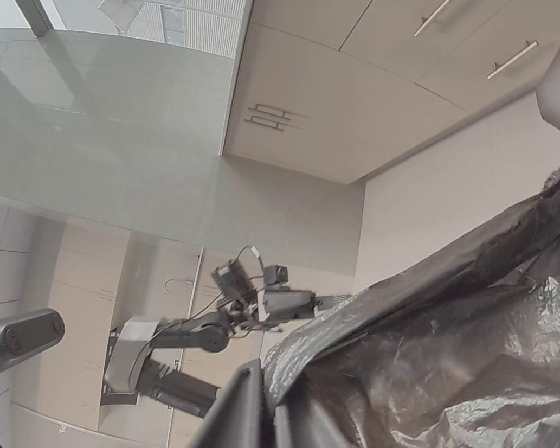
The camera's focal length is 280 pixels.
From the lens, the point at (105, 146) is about 114 centimetres away.
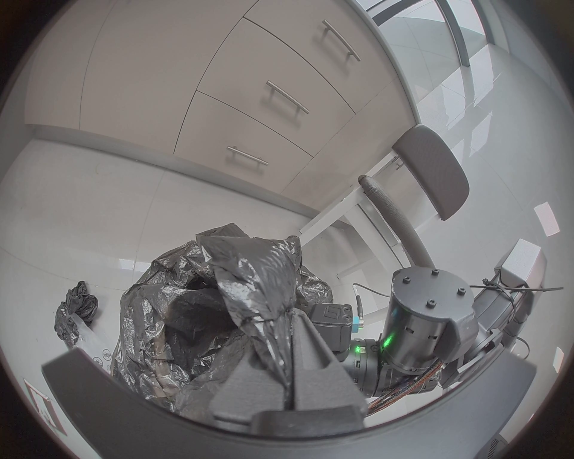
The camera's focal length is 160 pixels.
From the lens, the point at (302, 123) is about 44 centimetres away.
